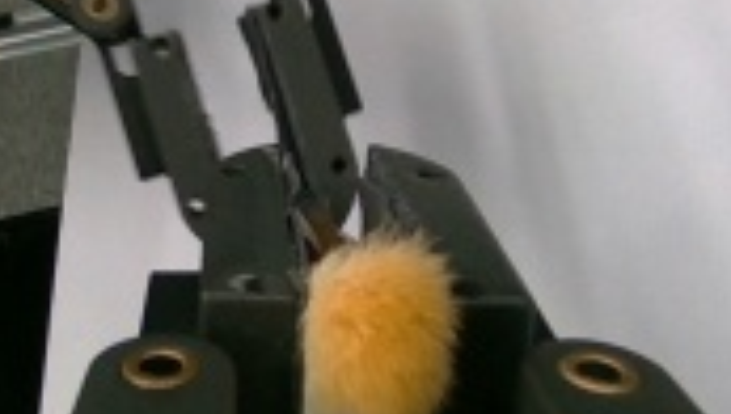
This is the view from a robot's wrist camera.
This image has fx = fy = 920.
Q: Checking: how far is the spot at (580, 268) from the spot at (141, 361)?
1: 7.8 inches 2: 13.8 inches
A: 1
Q: quick check: the spot at (433, 10) or the spot at (150, 111) closer to cam?
1: the spot at (150, 111) 2: the spot at (433, 10)
A: 1
Q: Which one is deeper in the image, the spot at (564, 69) or the spot at (200, 407)?
1: the spot at (200, 407) 2: the spot at (564, 69)
A: 2
Q: Range to the spot at (141, 361)?
1: 2.7 inches 2: 0.4 inches 3: 1.5 inches 4: 0.8 inches
A: 1
